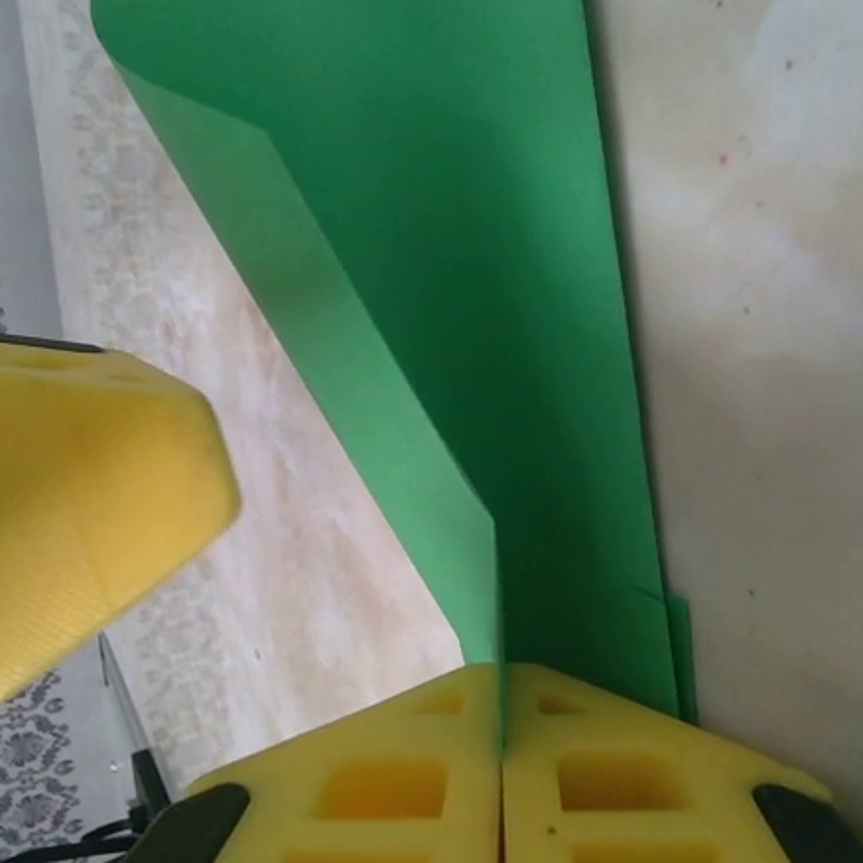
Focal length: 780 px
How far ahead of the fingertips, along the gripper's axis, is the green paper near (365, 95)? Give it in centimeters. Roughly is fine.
Around 4 centimeters.
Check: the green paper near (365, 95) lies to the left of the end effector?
Yes.
